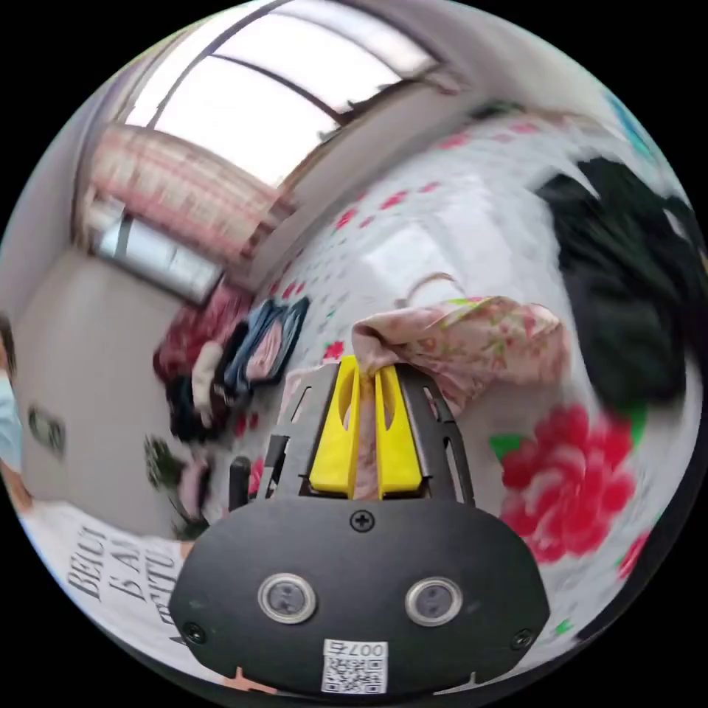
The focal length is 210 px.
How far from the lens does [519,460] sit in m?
0.184

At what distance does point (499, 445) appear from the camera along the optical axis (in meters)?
0.209
